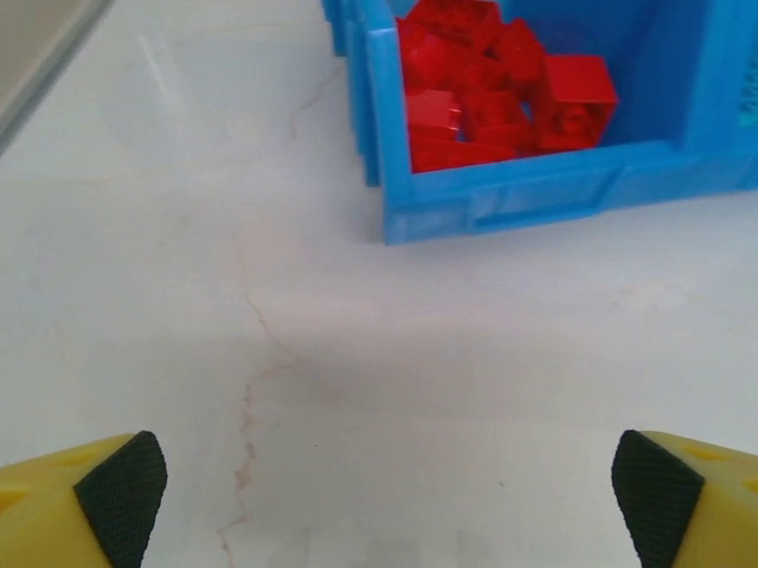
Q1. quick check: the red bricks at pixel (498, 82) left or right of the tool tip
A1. Right.

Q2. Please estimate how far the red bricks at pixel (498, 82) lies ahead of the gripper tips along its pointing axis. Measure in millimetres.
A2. About 255mm, forward only.

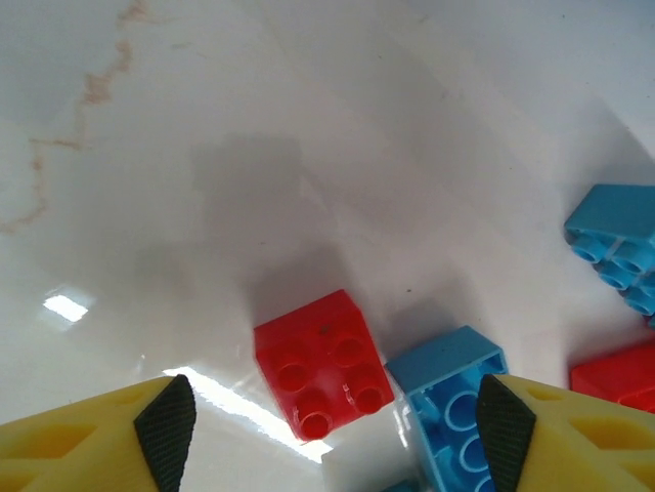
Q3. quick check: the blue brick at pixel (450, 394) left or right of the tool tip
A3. Right.

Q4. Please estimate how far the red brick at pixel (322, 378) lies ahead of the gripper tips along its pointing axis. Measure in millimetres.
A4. About 15mm, forward only.

